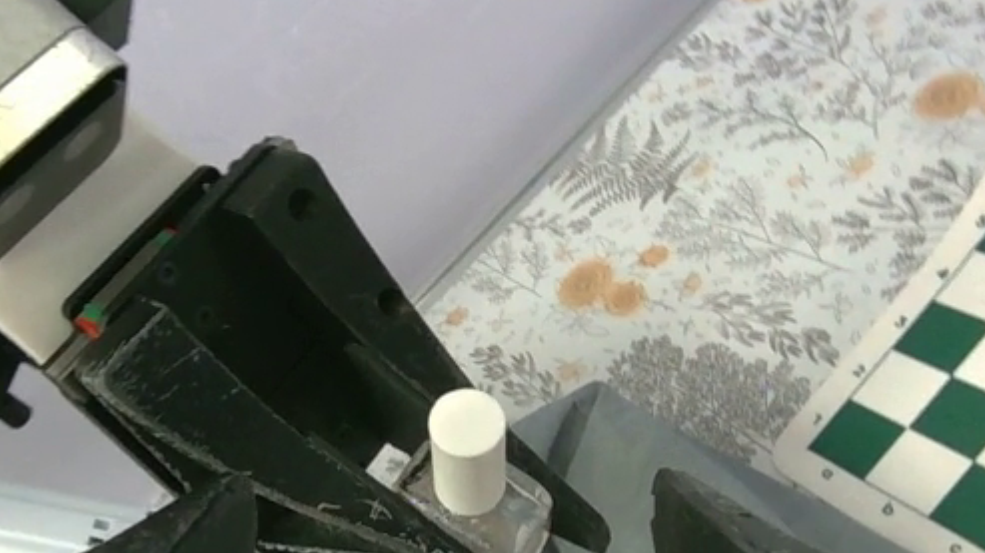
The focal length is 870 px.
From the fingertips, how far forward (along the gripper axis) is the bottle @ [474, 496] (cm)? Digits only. 2.1
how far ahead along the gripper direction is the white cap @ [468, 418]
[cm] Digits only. 2.6
